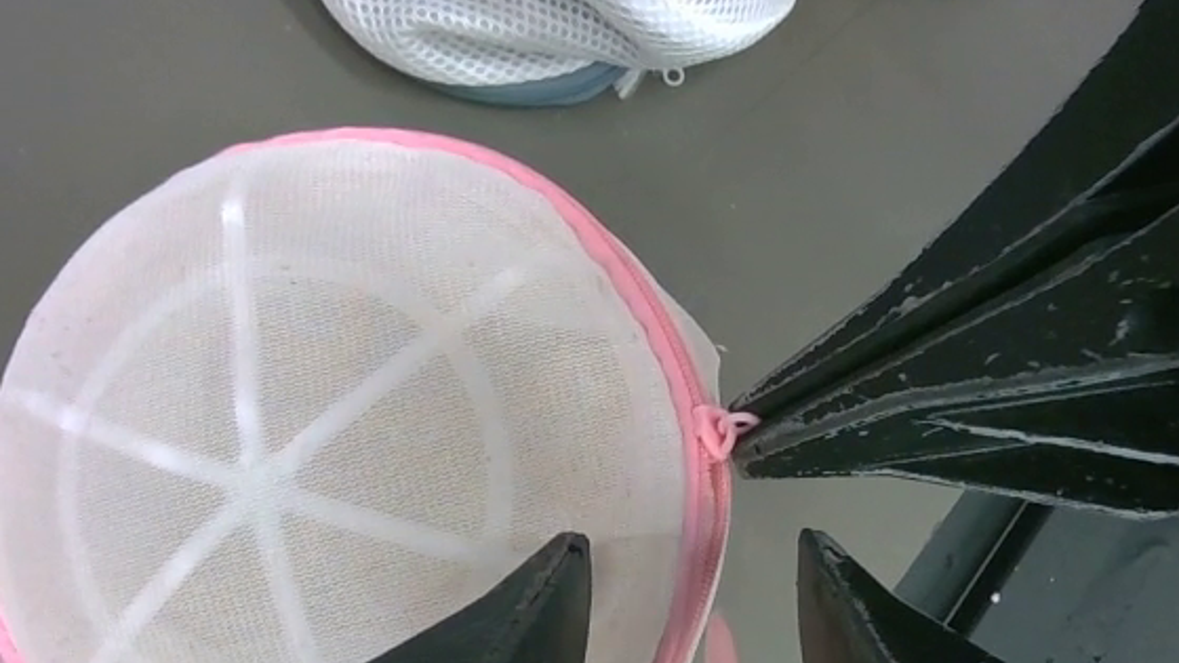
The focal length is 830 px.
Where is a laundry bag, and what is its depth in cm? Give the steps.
Position in the image: (352, 363)
Endpoints: (13, 352), (724, 540)
Size in the image = √((724 − 13)² + (540 − 352)²) = 735 px
True size ≈ 14.4 cm
Depth = focal length × true size ÷ size in the image = 830 × 14.4 ÷ 735 = 16.3 cm
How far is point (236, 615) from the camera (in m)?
0.154
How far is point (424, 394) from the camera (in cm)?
15.3
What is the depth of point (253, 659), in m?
0.154
